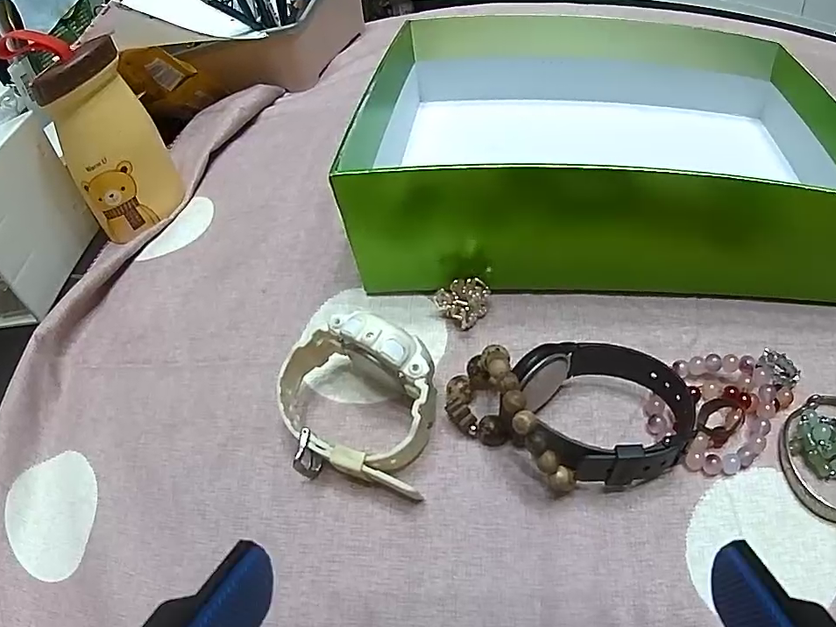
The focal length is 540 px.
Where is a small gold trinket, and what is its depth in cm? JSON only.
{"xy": [462, 302], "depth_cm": 24.1}
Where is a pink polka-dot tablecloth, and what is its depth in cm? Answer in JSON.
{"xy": [491, 624], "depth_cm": 17.6}
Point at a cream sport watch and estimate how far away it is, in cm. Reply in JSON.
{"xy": [359, 396], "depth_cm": 22.9}
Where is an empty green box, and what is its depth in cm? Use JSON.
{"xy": [622, 234], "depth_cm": 22.2}
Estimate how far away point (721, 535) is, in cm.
18.8
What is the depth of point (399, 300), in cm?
25.8
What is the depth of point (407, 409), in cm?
22.4
